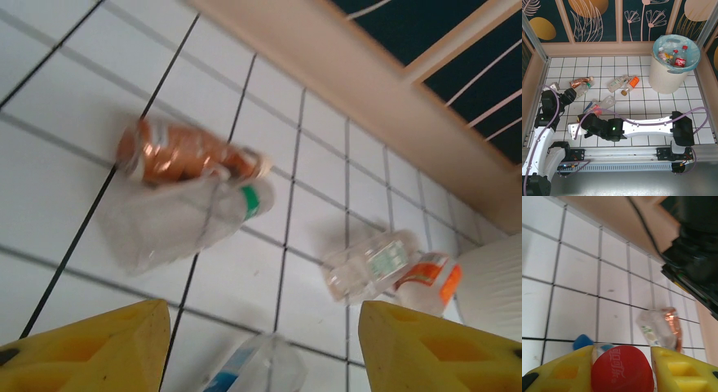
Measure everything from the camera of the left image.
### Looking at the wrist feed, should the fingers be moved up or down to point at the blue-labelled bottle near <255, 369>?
down

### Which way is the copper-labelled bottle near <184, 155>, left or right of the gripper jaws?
left

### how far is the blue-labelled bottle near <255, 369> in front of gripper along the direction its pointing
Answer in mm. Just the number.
106

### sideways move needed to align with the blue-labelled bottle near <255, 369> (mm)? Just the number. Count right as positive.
-6

